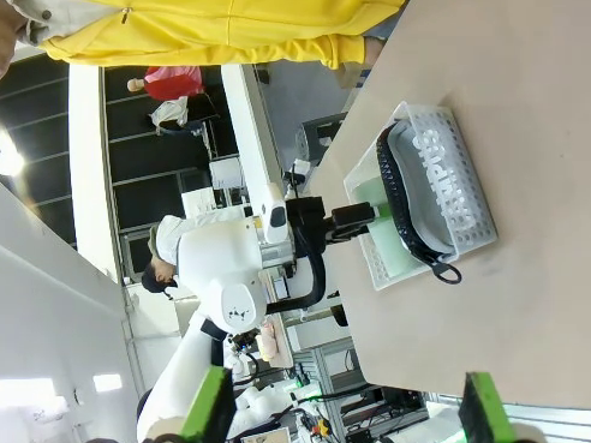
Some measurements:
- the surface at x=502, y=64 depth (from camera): 17 in
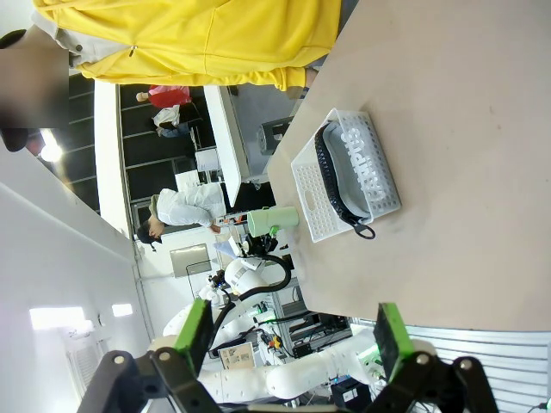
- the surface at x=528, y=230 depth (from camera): 11 in
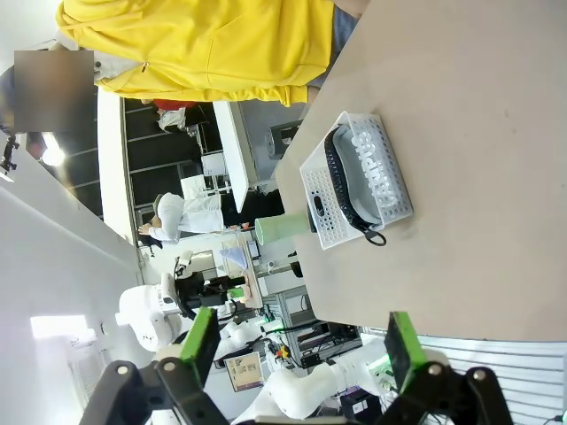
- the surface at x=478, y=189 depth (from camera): 15 in
